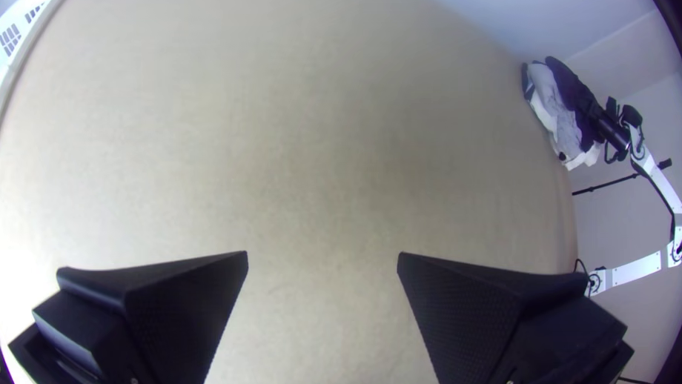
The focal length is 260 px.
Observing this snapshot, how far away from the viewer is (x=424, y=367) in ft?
0.670

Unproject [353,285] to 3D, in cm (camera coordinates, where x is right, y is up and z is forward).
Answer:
(1.1, -7.3, 19.2)

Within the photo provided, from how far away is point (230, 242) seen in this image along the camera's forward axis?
160mm

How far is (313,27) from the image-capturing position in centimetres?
23.7

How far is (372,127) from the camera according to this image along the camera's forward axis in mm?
235

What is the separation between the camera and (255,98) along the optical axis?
0.624 ft

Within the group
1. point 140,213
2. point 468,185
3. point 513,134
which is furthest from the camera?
point 513,134

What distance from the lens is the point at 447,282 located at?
7.3cm

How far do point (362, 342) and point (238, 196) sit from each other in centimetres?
15.2

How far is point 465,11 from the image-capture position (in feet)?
1.758

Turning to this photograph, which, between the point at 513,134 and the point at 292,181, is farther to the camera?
the point at 513,134

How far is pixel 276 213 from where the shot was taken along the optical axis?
17.8cm

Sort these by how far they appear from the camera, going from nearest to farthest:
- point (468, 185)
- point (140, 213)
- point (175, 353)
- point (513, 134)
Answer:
point (175, 353), point (140, 213), point (468, 185), point (513, 134)

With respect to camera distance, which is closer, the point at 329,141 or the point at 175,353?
the point at 175,353

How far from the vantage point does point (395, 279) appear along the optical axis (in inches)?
8.25

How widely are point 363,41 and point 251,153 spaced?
0.638ft

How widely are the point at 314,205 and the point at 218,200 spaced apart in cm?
7.1

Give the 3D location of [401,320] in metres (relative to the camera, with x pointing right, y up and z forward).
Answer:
(0.056, -0.114, 0.203)

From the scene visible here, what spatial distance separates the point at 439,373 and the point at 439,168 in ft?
0.741

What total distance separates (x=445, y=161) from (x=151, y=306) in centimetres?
28.7

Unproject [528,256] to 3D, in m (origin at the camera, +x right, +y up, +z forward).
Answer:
(0.314, -0.104, 0.333)

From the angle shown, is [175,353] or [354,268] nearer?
[175,353]

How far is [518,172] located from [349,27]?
13.89 inches
